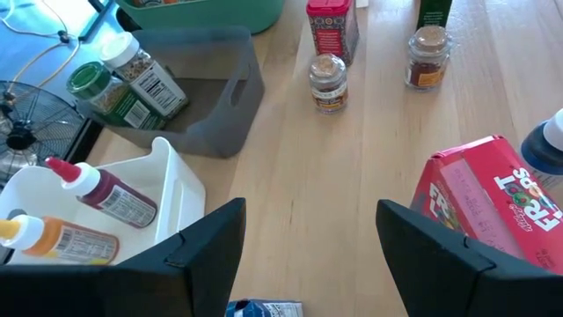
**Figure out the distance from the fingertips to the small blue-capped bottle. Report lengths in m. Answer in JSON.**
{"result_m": 0.179}

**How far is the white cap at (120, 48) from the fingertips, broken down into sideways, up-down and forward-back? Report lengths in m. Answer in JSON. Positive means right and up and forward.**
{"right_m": -0.192, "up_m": 0.066, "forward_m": 0.238}

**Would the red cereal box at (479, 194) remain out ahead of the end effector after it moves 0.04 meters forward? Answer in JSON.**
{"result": false}

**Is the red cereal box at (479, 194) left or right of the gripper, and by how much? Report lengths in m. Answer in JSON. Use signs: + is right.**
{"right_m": 0.082}

